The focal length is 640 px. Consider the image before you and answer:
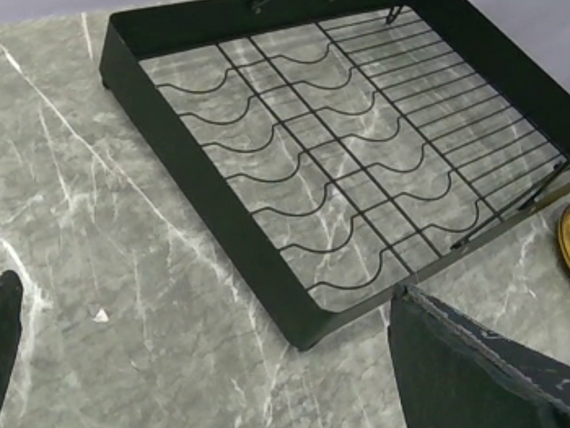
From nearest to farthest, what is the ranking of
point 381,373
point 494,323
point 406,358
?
point 406,358 → point 381,373 → point 494,323

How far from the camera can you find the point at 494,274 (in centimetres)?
56.1

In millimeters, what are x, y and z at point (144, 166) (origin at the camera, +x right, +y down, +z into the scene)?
(-111, -37, 495)

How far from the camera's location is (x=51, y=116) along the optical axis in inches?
19.37

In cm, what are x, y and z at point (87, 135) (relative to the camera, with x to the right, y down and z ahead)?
(-15.6, -6.2, 49.3)

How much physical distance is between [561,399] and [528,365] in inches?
0.54

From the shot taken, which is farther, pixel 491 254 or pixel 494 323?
pixel 491 254

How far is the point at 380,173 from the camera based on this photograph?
0.561 metres

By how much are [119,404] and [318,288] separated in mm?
170

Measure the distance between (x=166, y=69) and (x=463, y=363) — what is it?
483mm

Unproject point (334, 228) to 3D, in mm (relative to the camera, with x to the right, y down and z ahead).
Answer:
(38, 12, 508)

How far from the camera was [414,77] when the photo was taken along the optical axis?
26.37 inches

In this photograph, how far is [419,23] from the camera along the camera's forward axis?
2.413 ft

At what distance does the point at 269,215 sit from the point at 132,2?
0.902 feet

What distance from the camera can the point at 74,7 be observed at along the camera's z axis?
57.2 cm

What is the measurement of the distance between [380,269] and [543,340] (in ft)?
0.501

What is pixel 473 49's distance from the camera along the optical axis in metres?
0.705

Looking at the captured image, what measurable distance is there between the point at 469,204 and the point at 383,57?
0.620ft

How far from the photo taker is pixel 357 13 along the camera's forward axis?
69.4cm

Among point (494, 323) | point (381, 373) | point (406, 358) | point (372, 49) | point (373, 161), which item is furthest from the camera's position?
point (372, 49)

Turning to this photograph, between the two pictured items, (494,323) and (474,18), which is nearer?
(494,323)

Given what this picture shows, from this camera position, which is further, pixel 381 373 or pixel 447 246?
pixel 447 246

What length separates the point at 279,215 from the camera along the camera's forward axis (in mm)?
497
